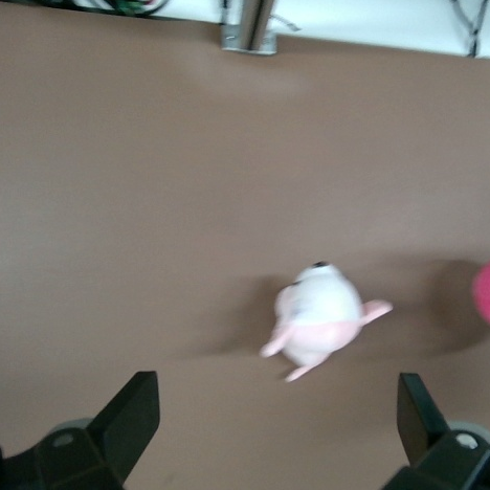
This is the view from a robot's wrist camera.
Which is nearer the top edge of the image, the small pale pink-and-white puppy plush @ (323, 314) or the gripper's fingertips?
The small pale pink-and-white puppy plush @ (323, 314) is nearer the top of the image than the gripper's fingertips.
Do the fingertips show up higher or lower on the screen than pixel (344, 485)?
The fingertips are higher in the image.
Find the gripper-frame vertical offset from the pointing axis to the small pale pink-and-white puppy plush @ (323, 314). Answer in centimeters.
You'd move 5.0 centimeters down.
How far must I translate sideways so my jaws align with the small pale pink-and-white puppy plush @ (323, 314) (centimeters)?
Around 3.2 centimeters to the right.
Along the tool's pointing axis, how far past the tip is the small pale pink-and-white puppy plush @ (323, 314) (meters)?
Around 0.315 meters forward.
